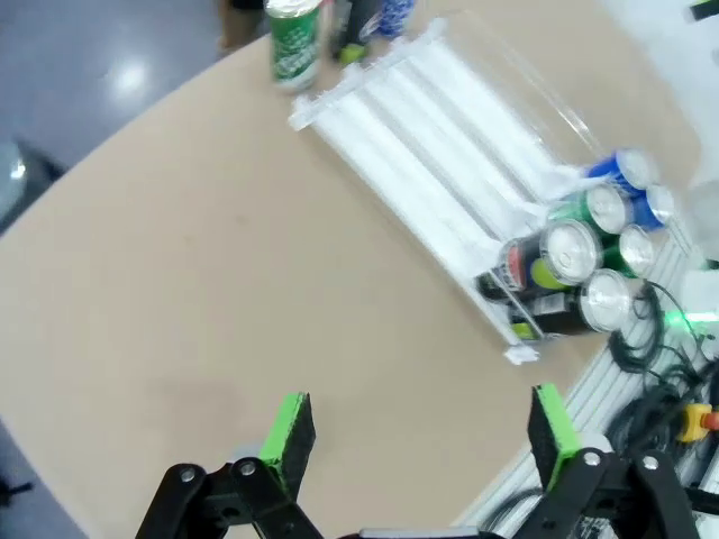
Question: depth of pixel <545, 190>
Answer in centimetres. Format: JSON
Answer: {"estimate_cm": 47.0}

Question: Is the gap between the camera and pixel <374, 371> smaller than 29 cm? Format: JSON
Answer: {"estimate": false}

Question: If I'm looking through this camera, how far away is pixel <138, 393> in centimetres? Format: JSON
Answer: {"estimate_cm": 35.5}

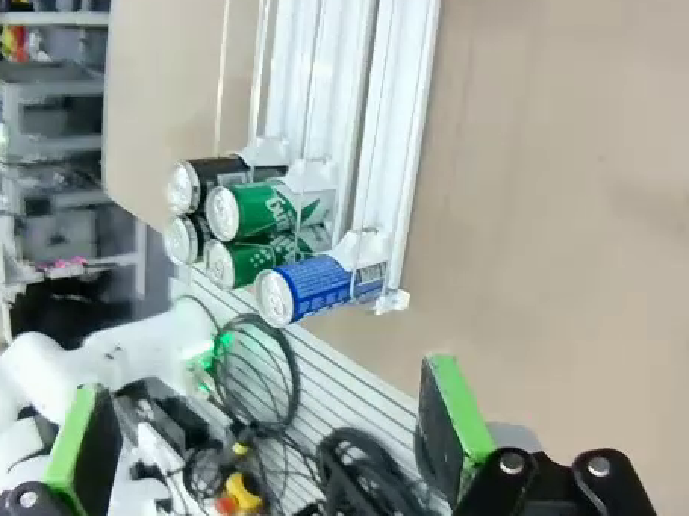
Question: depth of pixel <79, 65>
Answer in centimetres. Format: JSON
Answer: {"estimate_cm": 275.8}

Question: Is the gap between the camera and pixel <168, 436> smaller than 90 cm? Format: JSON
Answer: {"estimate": false}

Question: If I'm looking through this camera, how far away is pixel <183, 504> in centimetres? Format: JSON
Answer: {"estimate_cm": 121.1}

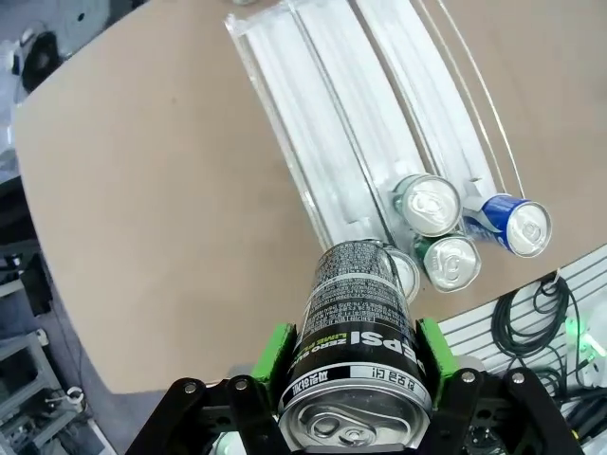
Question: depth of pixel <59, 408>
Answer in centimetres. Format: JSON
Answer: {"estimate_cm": 161.6}

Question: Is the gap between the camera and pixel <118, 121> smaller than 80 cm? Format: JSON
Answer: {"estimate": true}

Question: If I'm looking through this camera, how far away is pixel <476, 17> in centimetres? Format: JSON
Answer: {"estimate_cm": 35.5}

